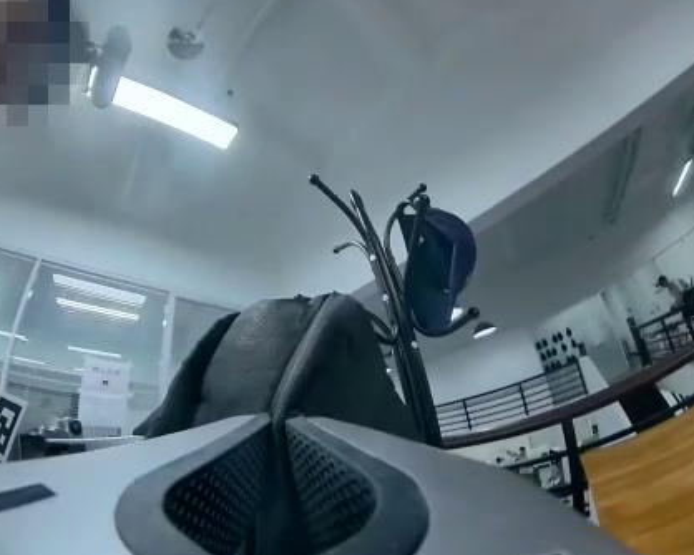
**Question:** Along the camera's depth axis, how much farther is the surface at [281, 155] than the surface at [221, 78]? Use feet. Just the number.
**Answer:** 2.2

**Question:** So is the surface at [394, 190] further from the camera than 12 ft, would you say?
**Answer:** no

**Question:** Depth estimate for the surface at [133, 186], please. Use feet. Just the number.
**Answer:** 5.5

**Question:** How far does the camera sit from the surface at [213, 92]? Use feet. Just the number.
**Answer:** 5.6

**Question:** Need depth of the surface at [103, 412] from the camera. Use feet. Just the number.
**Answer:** 3.2

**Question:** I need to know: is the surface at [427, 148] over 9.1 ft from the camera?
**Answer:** no

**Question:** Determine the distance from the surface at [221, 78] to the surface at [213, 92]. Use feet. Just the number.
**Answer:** 0.5

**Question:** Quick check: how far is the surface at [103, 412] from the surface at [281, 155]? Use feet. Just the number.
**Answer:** 8.6

